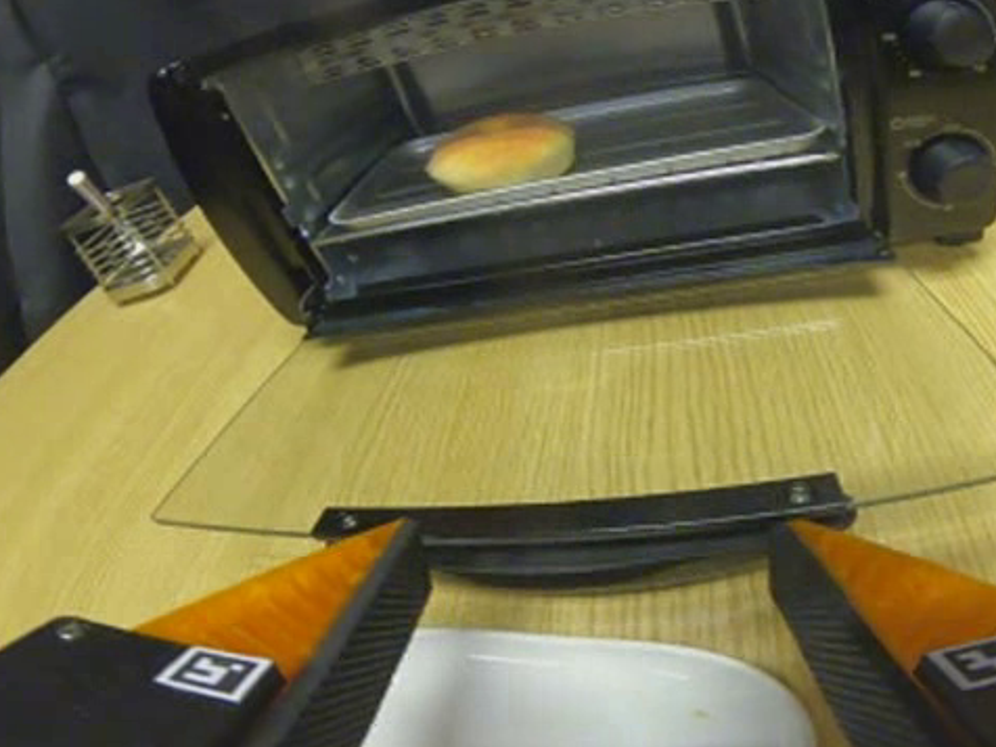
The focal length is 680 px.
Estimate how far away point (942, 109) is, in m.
0.241
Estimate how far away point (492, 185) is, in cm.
32.2
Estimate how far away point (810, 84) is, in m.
0.293
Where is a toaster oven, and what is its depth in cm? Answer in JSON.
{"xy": [597, 118], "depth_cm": 39.8}
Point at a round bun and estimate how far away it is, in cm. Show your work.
Position in the image: (501, 149)
Edge pixels: (425, 167), (575, 137)
Span in the image = √((575 - 425)² + (167 - 137)²) = 153 px
Physical span ≈ 7.9 cm
Depth = focal length × physical span / span in the image = 680 × 7.9 / 153 = 35.1 cm
